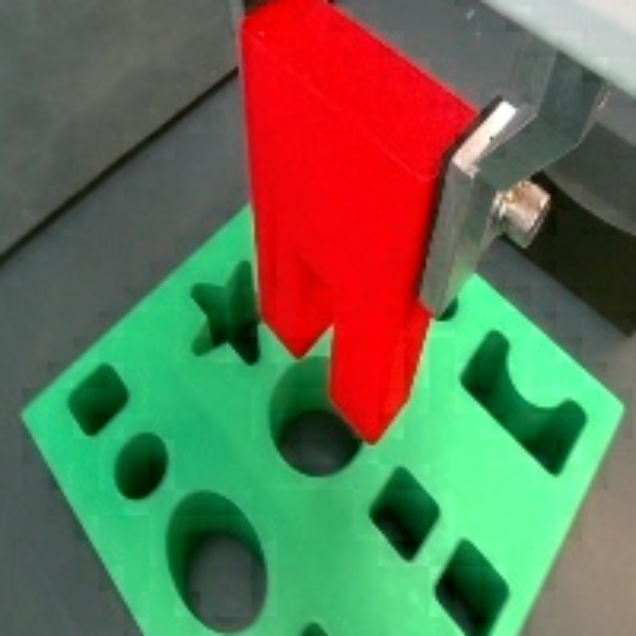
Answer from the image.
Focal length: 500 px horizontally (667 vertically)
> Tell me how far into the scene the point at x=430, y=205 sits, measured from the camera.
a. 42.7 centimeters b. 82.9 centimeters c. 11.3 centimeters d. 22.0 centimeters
c. 11.3 centimeters
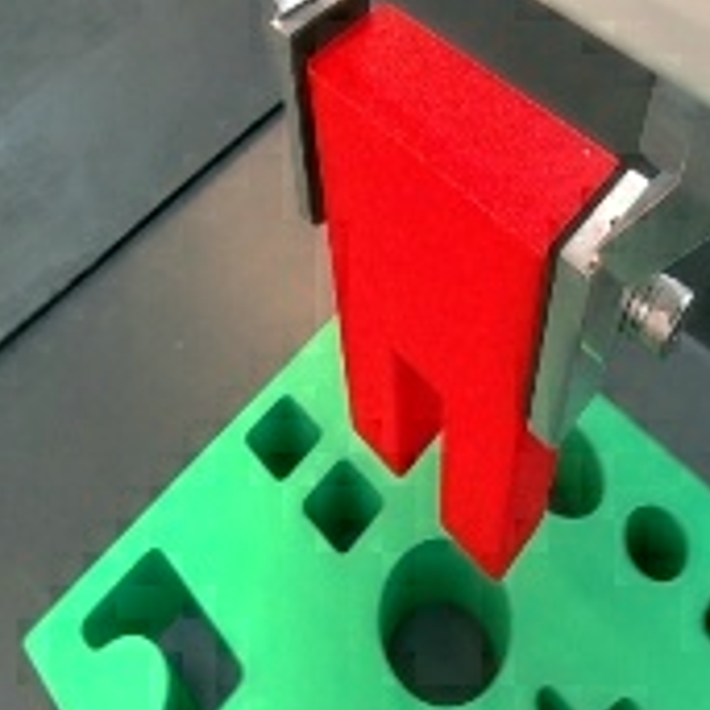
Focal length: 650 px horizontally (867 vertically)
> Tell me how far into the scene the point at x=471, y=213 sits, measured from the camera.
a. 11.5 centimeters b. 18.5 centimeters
a. 11.5 centimeters
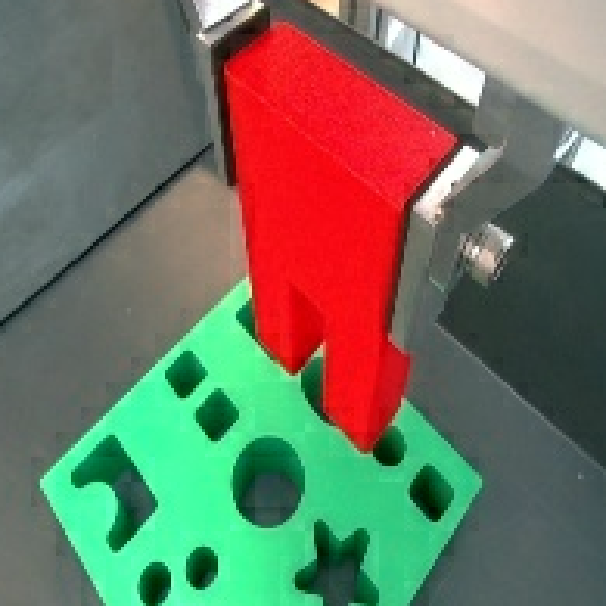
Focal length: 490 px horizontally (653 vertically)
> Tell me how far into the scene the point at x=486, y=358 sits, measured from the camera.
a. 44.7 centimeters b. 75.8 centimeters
a. 44.7 centimeters
